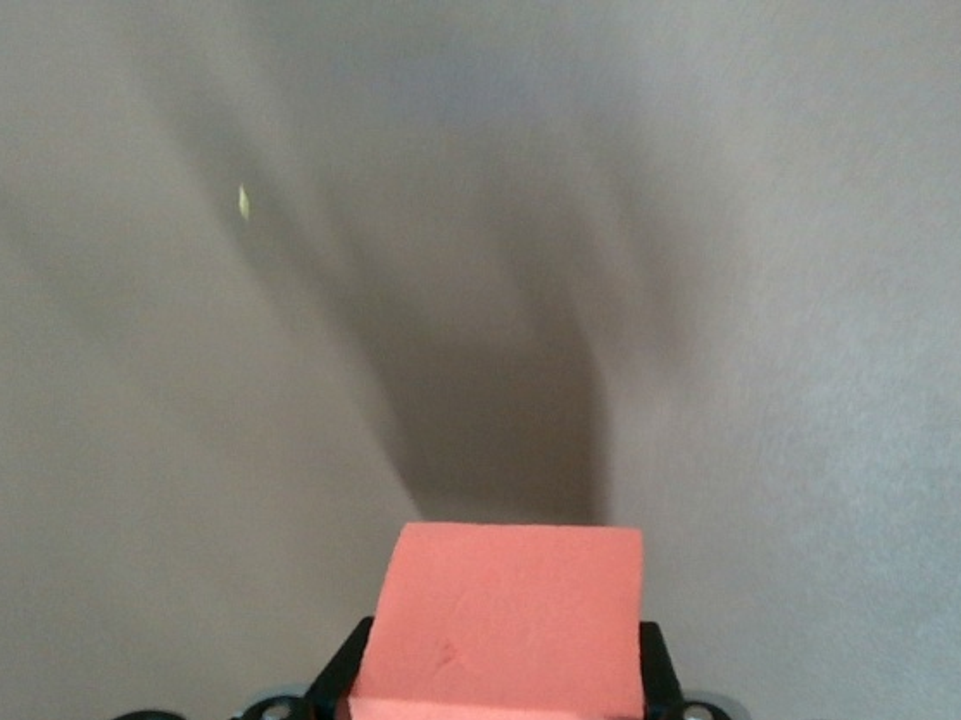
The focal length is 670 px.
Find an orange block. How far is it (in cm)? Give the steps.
Location: (497, 707)
Edge pixels: (359, 675), (639, 675)
Apparent span = 639 - 359 = 280 px
True span ≈ 5.3 cm
Depth = focal length · true span / apparent span = 670 · 5.3 / 280 = 12.7 cm
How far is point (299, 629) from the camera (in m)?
0.276
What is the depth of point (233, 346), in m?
0.226
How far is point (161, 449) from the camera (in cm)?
25.1
